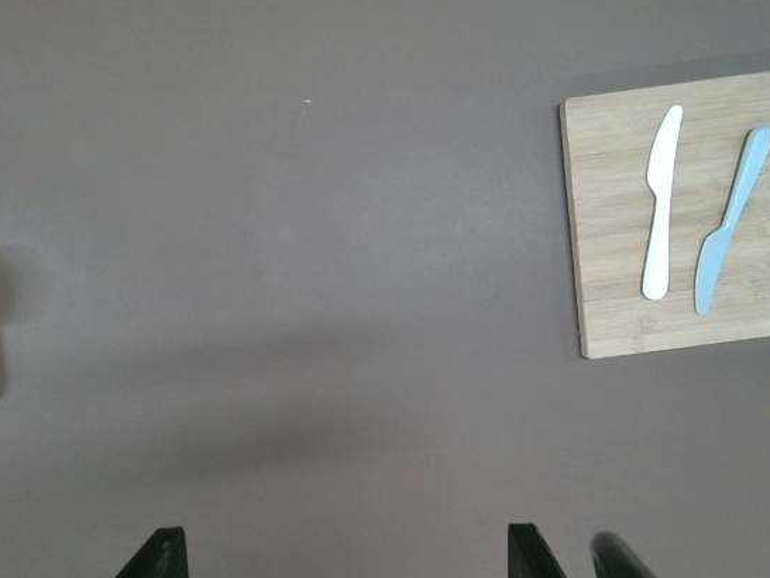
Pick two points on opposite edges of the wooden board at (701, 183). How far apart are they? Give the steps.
Actual size ≈ 23.8 cm
Edge pixels: (689, 83), (722, 342)
Size in pixels = √((722 - 689)² + (342 - 83)²) = 261 px
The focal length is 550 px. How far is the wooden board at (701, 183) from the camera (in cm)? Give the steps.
Depth = focal length · actual size / size in pixels = 550 · 23.8 / 261 = 50.2 cm
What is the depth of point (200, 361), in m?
0.52
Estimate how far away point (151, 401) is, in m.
0.53
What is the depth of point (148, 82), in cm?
49.3
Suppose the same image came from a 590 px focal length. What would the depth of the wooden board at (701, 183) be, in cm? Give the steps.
Depth = focal length · actual size / size in pixels = 590 · 23.8 / 261 = 53.8 cm
